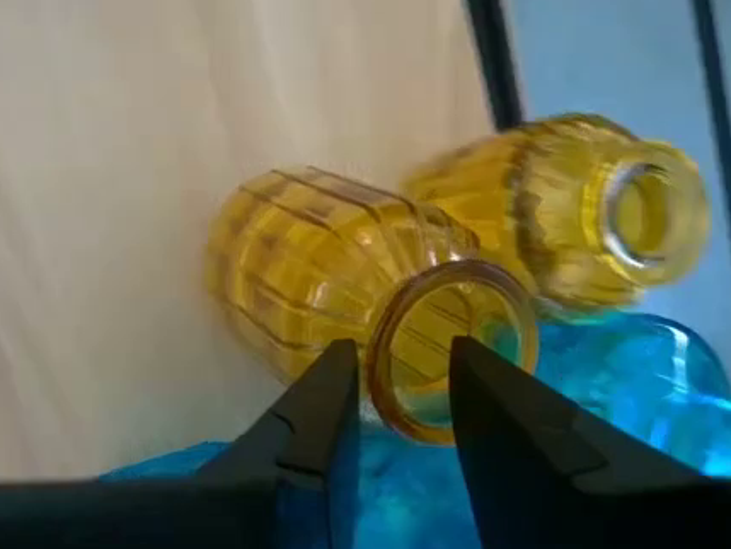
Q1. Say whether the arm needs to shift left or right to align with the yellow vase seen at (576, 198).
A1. right

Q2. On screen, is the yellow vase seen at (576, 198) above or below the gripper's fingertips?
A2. above

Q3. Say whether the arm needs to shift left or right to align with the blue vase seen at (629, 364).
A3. right

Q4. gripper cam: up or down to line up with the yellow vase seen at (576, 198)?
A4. up

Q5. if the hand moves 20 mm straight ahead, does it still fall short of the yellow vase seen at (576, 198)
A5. yes

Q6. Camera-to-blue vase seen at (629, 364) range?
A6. 153 mm

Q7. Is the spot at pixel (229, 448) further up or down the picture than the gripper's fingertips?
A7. down

